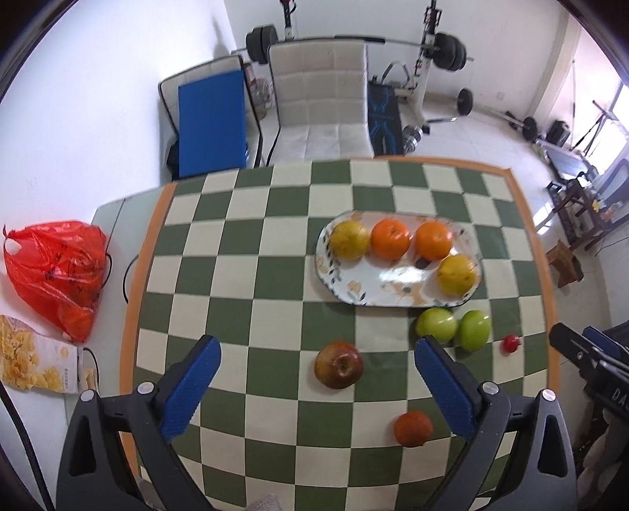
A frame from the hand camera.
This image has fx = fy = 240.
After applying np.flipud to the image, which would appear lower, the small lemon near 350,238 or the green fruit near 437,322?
the small lemon
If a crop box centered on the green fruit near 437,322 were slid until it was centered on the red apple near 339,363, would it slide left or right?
left
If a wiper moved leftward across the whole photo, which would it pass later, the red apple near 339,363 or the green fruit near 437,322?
the red apple
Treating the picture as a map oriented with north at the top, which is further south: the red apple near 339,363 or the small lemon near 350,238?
the red apple
